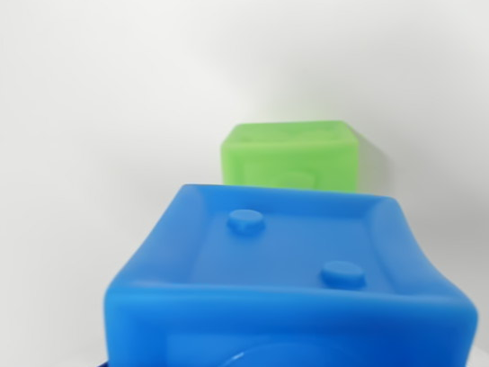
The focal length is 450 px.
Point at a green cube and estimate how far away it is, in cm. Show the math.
Pixel: (306, 155)
Opposite edges: (221, 153), (357, 156)
Size in the image = sqrt((357 - 221)^2 + (156 - 153)^2) = 136 px
True size: about 5.3 cm
Depth = focal length * true size / size in the image = 450 * 5.3 / 136 = 17.5 cm
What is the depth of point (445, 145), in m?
0.23
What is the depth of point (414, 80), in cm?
21.9
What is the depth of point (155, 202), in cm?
23.7
